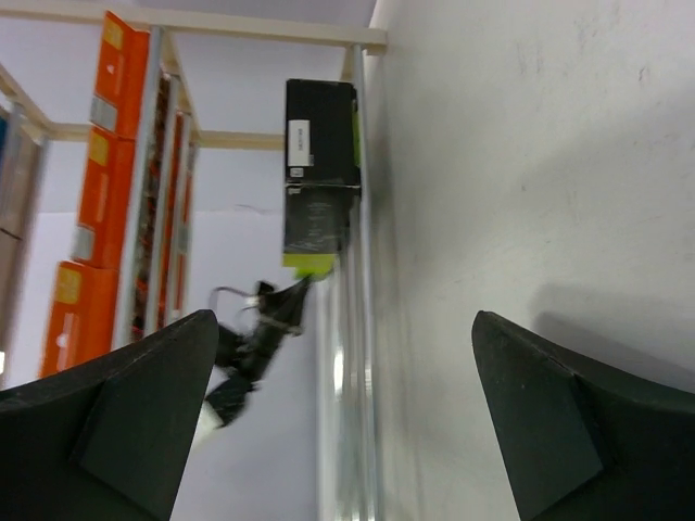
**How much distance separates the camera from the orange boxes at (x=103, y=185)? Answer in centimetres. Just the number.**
29.5

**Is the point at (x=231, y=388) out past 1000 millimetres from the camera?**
No.

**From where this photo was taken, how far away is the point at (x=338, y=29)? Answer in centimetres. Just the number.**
36.2

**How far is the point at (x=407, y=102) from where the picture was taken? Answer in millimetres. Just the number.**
301

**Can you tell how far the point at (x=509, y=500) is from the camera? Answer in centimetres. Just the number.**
15.9

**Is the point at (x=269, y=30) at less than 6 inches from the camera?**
No.

